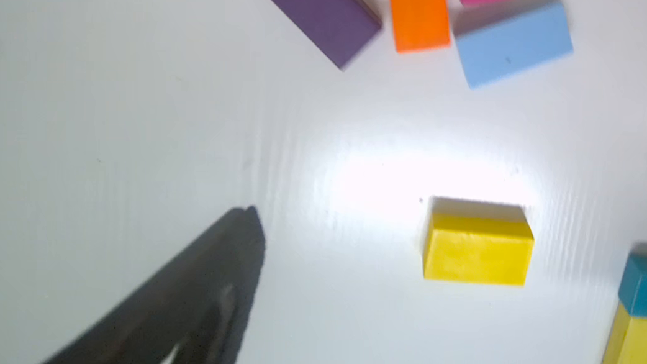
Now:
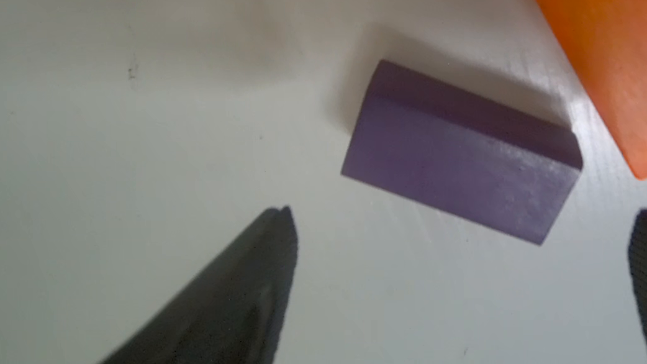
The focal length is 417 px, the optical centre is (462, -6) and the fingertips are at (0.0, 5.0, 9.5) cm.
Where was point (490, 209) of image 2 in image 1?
[322, 34]
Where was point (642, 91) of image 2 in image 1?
[413, 3]
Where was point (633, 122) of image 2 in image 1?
[404, 19]
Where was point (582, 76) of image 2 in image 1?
out of view
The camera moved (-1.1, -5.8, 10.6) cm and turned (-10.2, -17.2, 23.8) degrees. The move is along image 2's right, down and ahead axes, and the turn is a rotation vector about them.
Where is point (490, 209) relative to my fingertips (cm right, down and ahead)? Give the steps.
Same point in image 1: (322, 34)
Lens distortion: small
Corrected for the turn = (322, 34) rotated by (10.2, 17.2, -23.8) degrees = (461, -14)
Parallax in y = -14 - 209 = -223 px
Pixels from centre = -14 - (-6) = -8 px
Depth = (focal length · move down - pixels from centre · move ahead) / parallax = (417 · (-5.8) - (-8) · 10.6) / (-223) = (-2418.6 - (-84.8)) / (-223) = -2333.8 / (-223) = 10.5 cm
Right of the camera ≈ 0.7 cm
Down from the camera ≈ 5.1 cm
From the fingertips = (right, down, depth) - fingertips = (0.7, 5.1, 10.5) - (0.0, 5.0, 9.5) = (0.7, 0.1, 1.0) cm
Between the fingers? maybe
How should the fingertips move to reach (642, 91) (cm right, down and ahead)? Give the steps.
Same point in image 1: (413, 3)
Lens distortion: small
Corrected for the turn = (413, 3) rotated by (10.2, 17.2, -23.8) degrees = (528, -77)
Parallax in y = -77 - 91 = -168 px
Pixels from centre = -77 - (-6) = -71 px
Depth = (focal length · move down - pixels from centre · move ahead) / parallax = (417 · (-5.8) - (-71) · 10.6) / (-168) = (-2418.6 - (-752.6)) / (-168) = -1666 / (-168) = 9.9 cm
Right of the camera ≈ 4.3 cm
Down from the camera ≈ 2.1 cm
From the fingertips = (right, down, depth) - fingertips = (4.3, 2.1, 9.9) - (0.0, 5.0, 9.5) = (4.3, -2.9, 0.4) cm
Between the fingers? no
